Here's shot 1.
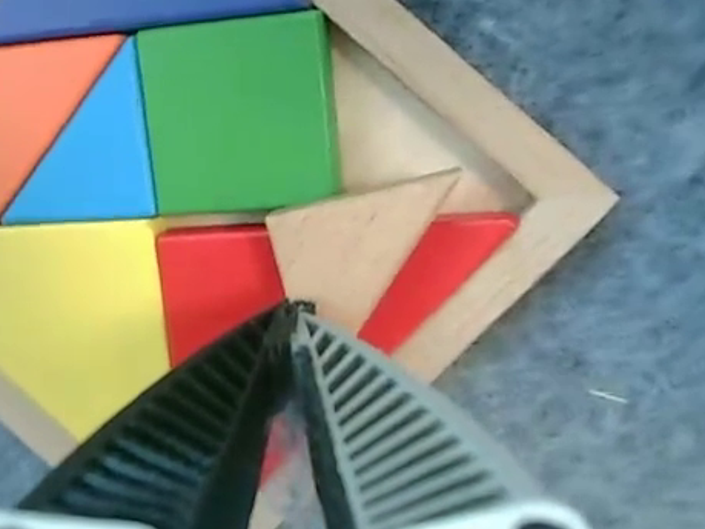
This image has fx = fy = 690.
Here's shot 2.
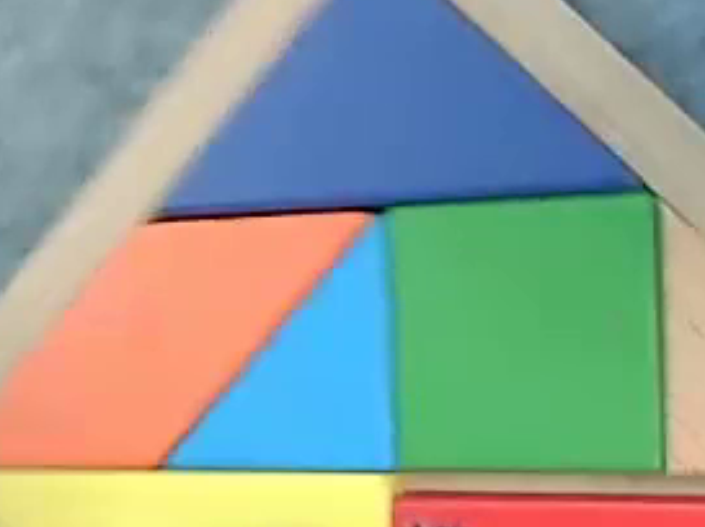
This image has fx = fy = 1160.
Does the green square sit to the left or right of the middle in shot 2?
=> right
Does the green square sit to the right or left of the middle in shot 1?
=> left
